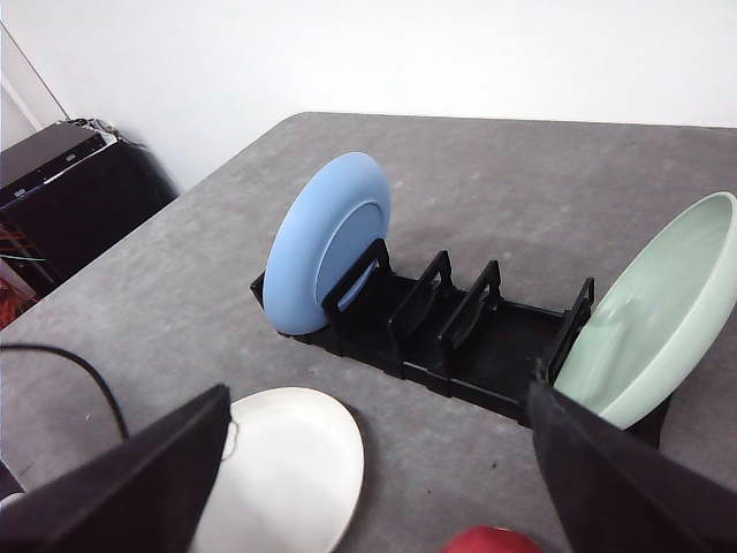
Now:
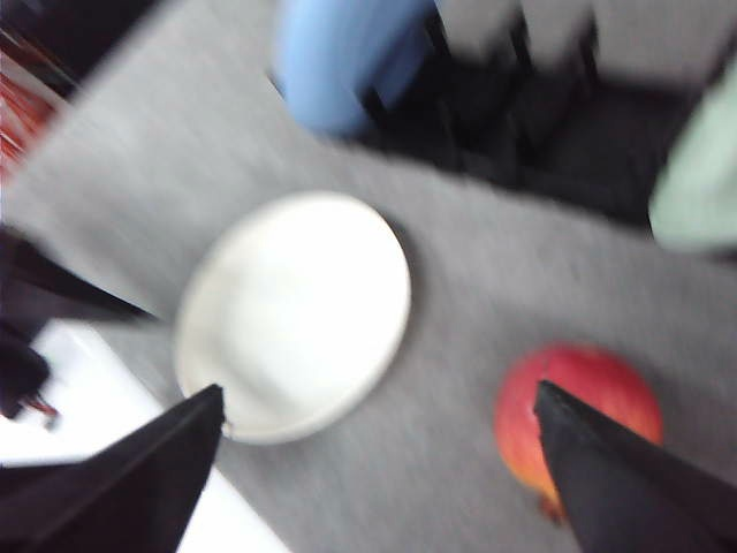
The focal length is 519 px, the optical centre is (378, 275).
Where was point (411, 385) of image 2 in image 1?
out of view
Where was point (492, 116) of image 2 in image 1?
[427, 331]
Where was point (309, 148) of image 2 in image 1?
[274, 344]
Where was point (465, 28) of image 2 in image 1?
[408, 260]
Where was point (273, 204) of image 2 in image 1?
[238, 392]
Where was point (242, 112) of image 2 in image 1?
[217, 310]
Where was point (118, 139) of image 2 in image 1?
[95, 325]
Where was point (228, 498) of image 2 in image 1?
out of view
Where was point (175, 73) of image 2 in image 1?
[159, 271]
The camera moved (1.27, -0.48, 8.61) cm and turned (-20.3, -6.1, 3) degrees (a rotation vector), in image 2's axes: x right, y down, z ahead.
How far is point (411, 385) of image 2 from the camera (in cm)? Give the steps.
In image 1: out of view, so can't triangulate
Depth by eye: about 35.7 cm
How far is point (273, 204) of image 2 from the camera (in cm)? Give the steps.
In image 1: (238, 392)
Lens distortion: small
Without the rotation = (238, 392) rotated by (20.3, 6.1, -3) degrees = (300, 211)
Disparity in x = 300 - 273 = 27 px
Pixels from centre = 300 - 378 = -78 px
Depth = (focal length * move right - pixels from centre * move ahead) / disparity = (519 * 1.27 - (-78) * 8.61) / 27 = (659.13 - (-671.58)) / 27 = 1330.71 / 27 = 49.3 cm
